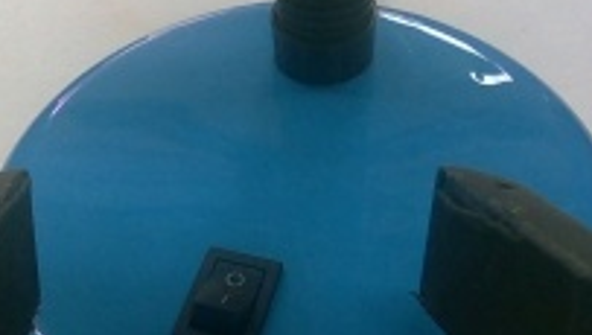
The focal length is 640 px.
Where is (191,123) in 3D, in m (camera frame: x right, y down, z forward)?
(-0.025, -0.010, 0.151)

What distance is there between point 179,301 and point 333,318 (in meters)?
0.029

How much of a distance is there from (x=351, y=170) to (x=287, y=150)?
0.59 inches

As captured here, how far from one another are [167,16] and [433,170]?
0.127 meters

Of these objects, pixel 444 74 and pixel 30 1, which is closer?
pixel 444 74

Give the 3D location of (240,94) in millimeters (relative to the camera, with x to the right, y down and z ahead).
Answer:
(-14, -18, 158)

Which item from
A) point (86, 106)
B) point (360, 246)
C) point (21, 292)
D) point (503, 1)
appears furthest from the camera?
point (503, 1)

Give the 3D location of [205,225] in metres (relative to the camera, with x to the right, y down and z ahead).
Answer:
(-0.019, 0.012, 0.131)

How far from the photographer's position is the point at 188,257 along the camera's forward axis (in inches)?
4.92

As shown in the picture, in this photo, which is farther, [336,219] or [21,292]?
[336,219]

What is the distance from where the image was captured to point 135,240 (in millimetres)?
128

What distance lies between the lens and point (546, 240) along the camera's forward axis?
8.1 centimetres

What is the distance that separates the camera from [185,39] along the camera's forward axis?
0.569ft

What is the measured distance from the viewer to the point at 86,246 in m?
0.128

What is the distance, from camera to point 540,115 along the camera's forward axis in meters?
0.152

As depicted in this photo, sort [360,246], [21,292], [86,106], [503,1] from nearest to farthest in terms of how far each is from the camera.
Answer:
[21,292]
[360,246]
[86,106]
[503,1]

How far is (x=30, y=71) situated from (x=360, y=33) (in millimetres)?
118

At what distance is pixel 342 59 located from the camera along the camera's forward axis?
15.7cm

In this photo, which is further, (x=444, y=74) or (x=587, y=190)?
(x=444, y=74)

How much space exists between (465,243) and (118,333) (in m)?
0.063

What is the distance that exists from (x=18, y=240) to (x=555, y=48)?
6.88 inches

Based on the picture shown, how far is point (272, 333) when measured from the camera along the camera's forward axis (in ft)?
0.376

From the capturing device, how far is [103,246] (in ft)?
0.418
